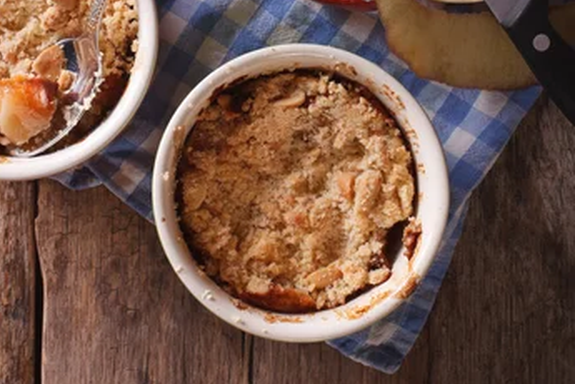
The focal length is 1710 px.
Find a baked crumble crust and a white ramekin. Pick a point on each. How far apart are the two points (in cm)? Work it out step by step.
Baked crumble crust: at (294, 189), depth: about 55.2 cm
White ramekin: at (400, 267), depth: about 54.7 cm
Offset across the image: about 4.2 cm
Depth offset = 55.2 - 54.7 = 0.5 cm
Total distance = sqrt(offset across the image^2 + depth offset^2) = sqrt(4.2^2 + 0.5^2) = 4.2 cm
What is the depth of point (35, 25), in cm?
55.2
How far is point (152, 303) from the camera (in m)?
0.59
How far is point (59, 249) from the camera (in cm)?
59.1
